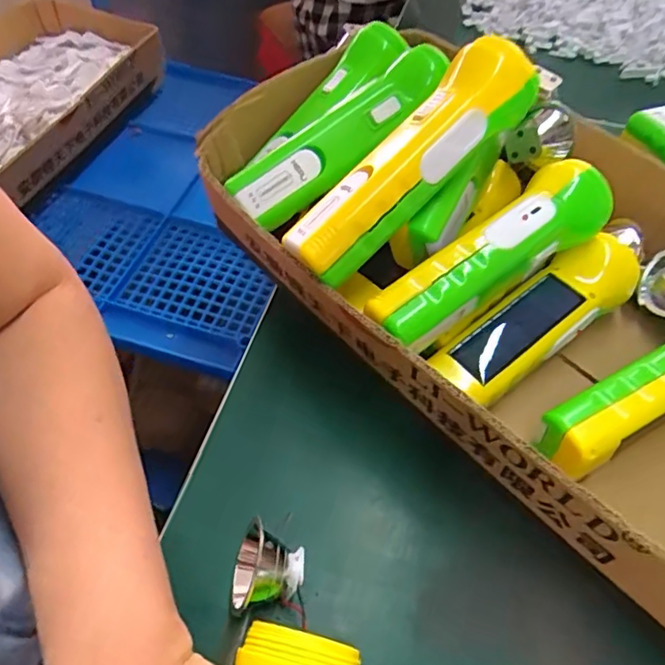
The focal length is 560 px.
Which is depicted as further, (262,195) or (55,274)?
(262,195)

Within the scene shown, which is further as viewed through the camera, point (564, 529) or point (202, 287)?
point (202, 287)

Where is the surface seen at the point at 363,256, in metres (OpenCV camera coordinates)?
(0.017, -0.041, 0.302)

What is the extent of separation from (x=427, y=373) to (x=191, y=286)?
428 mm

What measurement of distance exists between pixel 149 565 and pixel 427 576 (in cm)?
13.8

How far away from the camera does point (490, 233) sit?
0.31 meters

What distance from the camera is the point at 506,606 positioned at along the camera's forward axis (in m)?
0.28

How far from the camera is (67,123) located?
0.67m

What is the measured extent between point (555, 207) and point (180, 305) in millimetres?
427

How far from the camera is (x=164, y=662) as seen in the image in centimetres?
21.5

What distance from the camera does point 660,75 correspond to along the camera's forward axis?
22.87 inches

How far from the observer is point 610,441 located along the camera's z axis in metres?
0.28

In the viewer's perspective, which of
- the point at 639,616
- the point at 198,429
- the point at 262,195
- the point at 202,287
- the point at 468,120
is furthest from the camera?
the point at 198,429

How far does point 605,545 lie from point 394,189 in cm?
19.7

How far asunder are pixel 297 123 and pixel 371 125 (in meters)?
0.06

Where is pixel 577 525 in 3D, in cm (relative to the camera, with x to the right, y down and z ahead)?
(11.1, 8.8, 25.3)

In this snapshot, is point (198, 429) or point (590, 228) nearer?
point (590, 228)

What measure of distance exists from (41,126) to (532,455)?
674mm

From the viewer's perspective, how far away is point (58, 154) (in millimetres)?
670

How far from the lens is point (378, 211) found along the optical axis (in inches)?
11.65

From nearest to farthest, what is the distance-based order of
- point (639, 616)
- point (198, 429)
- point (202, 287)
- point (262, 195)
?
point (639, 616), point (262, 195), point (202, 287), point (198, 429)

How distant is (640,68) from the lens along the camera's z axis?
22.78 inches

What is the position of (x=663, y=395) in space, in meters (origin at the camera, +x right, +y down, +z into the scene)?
(0.175, 0.033, 0.293)
